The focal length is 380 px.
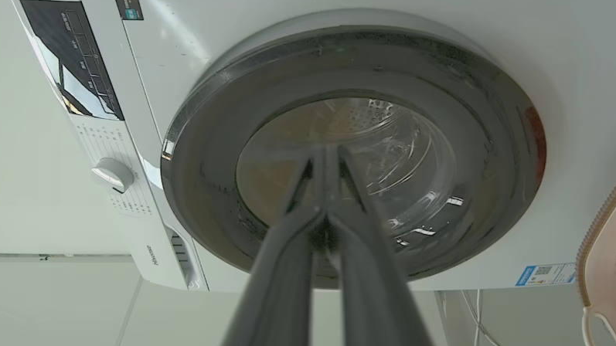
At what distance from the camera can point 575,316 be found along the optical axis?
790mm

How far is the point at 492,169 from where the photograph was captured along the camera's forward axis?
1.561 ft

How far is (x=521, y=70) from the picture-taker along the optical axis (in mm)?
426

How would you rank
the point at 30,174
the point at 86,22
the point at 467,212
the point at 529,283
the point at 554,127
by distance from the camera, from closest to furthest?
the point at 86,22
the point at 554,127
the point at 467,212
the point at 529,283
the point at 30,174

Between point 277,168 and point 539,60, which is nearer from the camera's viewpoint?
point 539,60

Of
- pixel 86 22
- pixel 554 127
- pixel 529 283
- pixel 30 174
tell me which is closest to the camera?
pixel 86 22

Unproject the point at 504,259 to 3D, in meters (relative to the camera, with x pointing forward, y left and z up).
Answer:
(0.680, -0.345, -0.152)

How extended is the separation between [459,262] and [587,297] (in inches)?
6.89

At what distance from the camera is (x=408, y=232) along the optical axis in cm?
62.8

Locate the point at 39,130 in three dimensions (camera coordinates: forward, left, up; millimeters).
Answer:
(1220, 857, 137)

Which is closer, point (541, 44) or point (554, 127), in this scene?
point (541, 44)

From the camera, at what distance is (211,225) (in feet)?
1.850

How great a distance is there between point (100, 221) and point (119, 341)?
17.28 inches

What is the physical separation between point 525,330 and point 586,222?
0.519m

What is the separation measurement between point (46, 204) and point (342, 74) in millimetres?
1487

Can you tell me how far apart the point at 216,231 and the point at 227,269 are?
0.483 ft

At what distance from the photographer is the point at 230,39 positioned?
15.96 inches

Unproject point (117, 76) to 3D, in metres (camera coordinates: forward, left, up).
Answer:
(0.445, 0.225, 0.113)

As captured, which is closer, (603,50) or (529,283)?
(603,50)

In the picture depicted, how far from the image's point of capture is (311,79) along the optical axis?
0.385m

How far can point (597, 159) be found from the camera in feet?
1.707

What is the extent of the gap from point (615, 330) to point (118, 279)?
5.196 feet

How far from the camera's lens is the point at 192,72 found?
43.5 cm
